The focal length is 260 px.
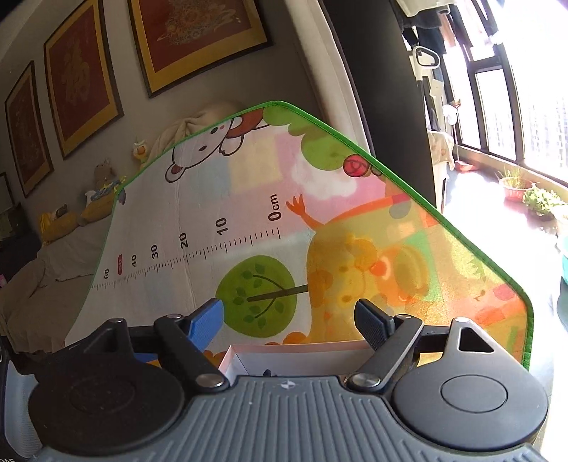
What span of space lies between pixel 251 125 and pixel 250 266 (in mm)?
282

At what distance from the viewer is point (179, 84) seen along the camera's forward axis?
108.5cm

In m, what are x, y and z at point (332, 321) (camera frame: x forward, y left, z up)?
(0.376, -0.065, -0.121)

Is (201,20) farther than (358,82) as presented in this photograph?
Yes

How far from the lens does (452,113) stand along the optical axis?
7.449 feet

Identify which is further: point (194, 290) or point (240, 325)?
point (194, 290)

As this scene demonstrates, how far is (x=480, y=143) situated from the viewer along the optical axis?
2350 millimetres

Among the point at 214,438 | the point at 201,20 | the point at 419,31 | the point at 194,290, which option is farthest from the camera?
the point at 419,31

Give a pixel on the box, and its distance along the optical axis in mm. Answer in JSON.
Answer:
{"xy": [284, 359], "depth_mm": 312}

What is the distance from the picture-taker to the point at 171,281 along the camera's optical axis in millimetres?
519

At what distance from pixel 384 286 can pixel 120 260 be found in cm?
67.1

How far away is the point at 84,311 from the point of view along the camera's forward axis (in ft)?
2.098

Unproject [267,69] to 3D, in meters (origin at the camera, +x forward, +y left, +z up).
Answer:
(1.027, 0.095, 0.779)

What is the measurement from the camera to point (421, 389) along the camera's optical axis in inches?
1.97

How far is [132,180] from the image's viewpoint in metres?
0.676

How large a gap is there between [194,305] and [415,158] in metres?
0.878

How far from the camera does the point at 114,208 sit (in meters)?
0.720

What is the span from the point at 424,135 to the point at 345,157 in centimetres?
64.1
